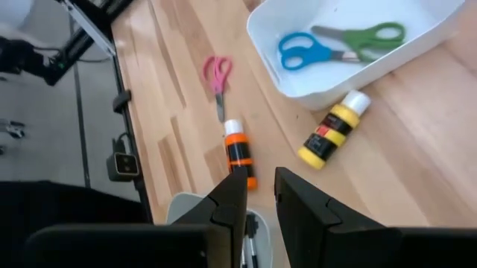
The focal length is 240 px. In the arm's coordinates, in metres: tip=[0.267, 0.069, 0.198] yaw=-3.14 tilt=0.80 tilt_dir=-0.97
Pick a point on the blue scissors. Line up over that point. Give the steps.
Blue scissors: pixel (318, 53)
Spot straight below the gripper: (337, 193)
Error right in the image ≈ -0.003 m
Error up in the image ≈ 0.182 m
Image right, in the arm's axes = (cos(yaw), sin(yaw)) = (cos(-3.14), sin(-3.14)) = (-1.000, -0.002)
Image up, in the arm's axes = (-sin(yaw), cos(yaw)) = (0.002, -1.000)
Move = error right * image right + error up * image up = -0.003 * (-1.000, -0.002) + 0.182 * (0.002, -1.000) = (0.003, -0.182) m
New position = tip + move = (0.267, 0.069) + (0.003, -0.182) = (0.270, -0.113) m
Distance to move = sqrt(0.003^2 + (-0.182)^2) = 0.182 m
Already lined up (within 0.02 m)? 0.182 >= 0.02, so no
